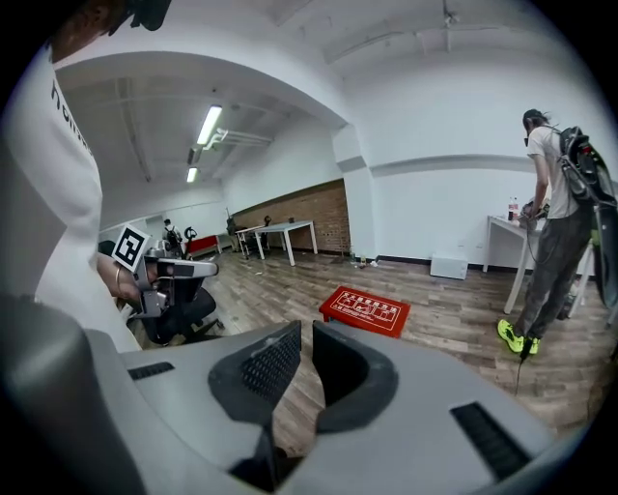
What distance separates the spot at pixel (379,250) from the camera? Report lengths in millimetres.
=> around 2296 mm
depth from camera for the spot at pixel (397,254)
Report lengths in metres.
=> around 2.113 m
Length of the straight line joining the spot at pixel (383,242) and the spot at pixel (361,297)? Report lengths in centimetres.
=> around 188.0 cm
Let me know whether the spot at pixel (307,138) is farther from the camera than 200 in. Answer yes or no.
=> no
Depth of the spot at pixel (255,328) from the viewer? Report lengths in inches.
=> around 49.8 in
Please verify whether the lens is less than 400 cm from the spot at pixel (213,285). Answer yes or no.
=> yes
